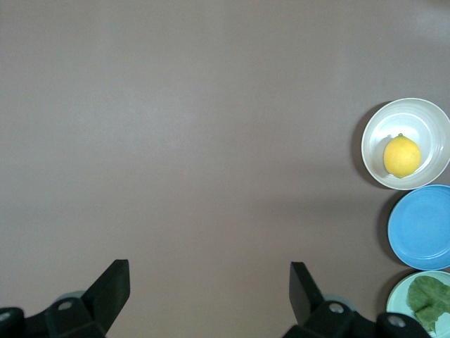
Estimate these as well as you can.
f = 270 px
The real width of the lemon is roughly 3.1 inches.
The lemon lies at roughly 21.6 inches from the camera.
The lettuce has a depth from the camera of 24.6 inches.
